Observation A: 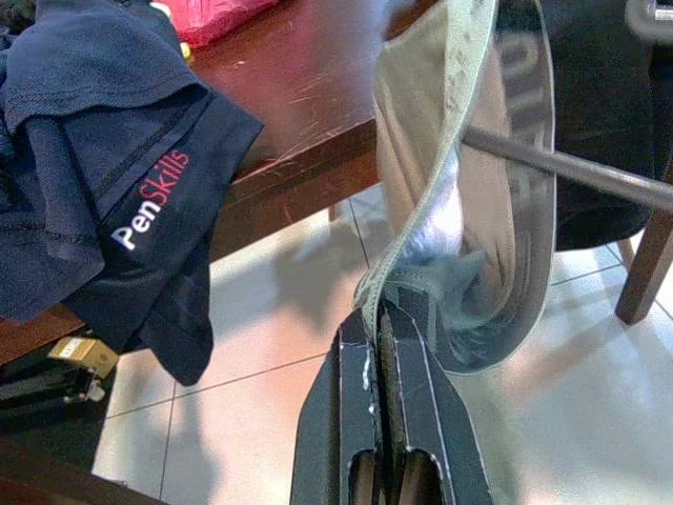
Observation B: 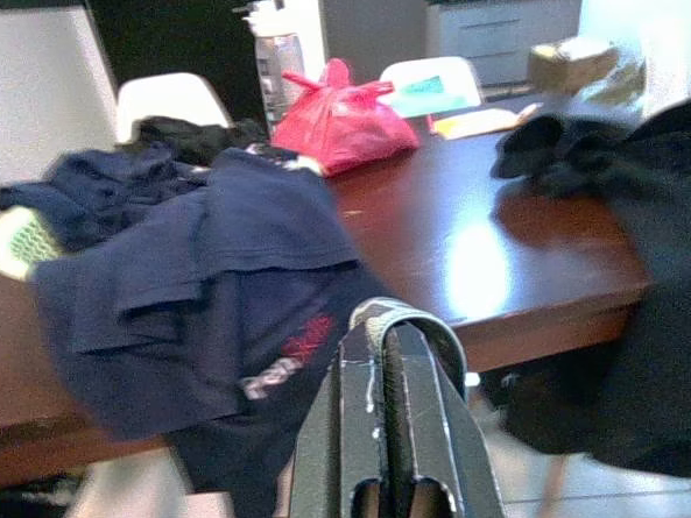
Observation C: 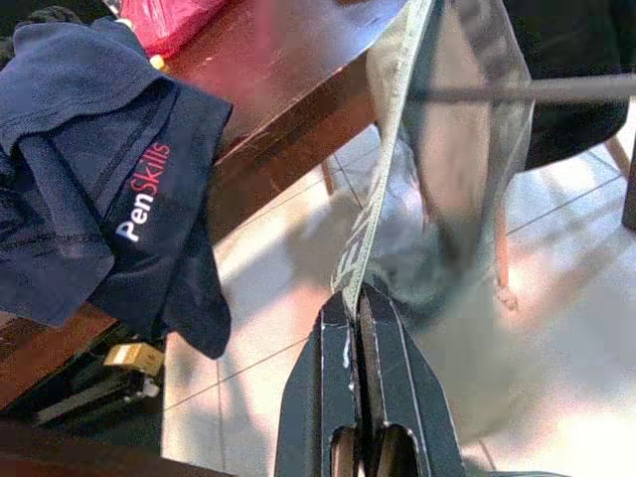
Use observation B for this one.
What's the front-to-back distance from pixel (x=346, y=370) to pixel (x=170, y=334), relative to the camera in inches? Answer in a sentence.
From the camera, pixel (x=170, y=334) is more distant than pixel (x=346, y=370) by 8.2 inches.
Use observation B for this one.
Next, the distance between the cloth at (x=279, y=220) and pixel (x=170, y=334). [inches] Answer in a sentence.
The distance of the cloth at (x=279, y=220) from pixel (x=170, y=334) is about 4.3 inches.
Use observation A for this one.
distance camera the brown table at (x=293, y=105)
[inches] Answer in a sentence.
In camera coordinates, the brown table at (x=293, y=105) has a depth of 15.4 inches.
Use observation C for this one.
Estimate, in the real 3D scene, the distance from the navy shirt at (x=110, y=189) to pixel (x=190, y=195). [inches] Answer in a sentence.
As the crow flies, the navy shirt at (x=110, y=189) to pixel (x=190, y=195) is 2.1 inches.
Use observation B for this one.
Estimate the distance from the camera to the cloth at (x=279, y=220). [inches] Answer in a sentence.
The distance between the camera and the cloth at (x=279, y=220) comes out to 13.3 inches.
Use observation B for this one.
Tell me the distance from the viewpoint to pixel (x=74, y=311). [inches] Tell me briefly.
Pixel (x=74, y=311) is at a depth of 11.7 inches.
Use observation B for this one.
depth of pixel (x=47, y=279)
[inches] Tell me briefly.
The distance between the lens and pixel (x=47, y=279) is 12.4 inches.
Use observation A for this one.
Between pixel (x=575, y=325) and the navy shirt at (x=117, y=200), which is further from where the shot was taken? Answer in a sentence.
Depth comparison of the navy shirt at (x=117, y=200) and pixel (x=575, y=325): the farther is pixel (x=575, y=325).
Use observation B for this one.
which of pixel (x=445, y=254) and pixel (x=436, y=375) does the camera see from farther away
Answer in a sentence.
Of the pair pixel (x=445, y=254) and pixel (x=436, y=375), the one farther out is pixel (x=445, y=254).
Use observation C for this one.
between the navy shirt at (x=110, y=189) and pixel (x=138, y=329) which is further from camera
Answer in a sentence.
In terms of distance to the camera, between the navy shirt at (x=110, y=189) and pixel (x=138, y=329) the larger belongs to pixel (x=138, y=329).
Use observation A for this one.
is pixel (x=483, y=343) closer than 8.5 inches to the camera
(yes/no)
yes
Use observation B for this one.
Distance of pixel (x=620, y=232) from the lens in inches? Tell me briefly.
Pixel (x=620, y=232) sits 18.8 inches from the camera.
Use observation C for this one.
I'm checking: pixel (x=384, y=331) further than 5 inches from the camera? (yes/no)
no
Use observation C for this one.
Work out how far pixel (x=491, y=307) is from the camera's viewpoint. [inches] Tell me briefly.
The camera depth at pixel (x=491, y=307) is 33.3 inches.
